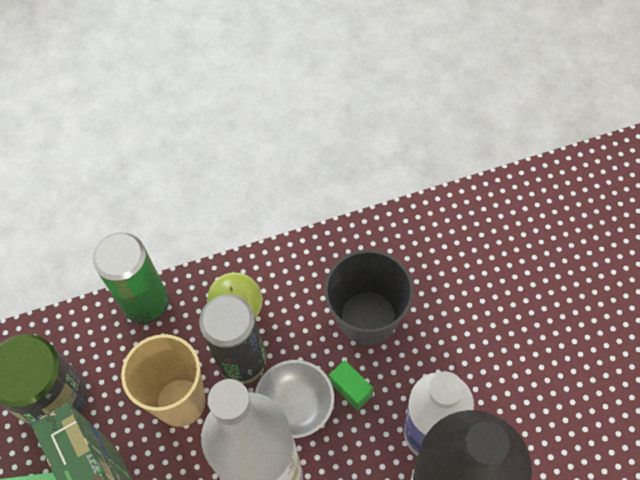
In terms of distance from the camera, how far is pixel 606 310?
99.5 centimetres

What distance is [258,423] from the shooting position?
2.346 feet

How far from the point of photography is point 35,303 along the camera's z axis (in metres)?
1.912

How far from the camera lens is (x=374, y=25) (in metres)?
2.195

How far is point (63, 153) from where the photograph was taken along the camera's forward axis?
207.1 centimetres

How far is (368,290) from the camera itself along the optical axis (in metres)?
1.008

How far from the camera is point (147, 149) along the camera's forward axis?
206.7cm

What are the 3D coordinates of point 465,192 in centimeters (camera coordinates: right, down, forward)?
(17.2, -5.6, 106.5)

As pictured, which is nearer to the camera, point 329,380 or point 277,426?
point 277,426

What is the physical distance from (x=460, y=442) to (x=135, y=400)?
1.130 feet

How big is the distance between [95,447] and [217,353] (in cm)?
14.7

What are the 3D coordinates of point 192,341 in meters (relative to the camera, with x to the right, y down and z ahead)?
(-0.141, 0.112, 0.998)

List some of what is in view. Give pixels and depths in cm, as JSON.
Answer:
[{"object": "can", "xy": [131, 277], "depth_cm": 89.5}]

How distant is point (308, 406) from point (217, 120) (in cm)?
124.5

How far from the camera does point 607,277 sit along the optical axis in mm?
1012

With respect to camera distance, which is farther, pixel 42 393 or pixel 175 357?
pixel 175 357

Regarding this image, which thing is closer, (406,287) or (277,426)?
(277,426)

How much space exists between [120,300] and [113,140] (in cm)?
120.4
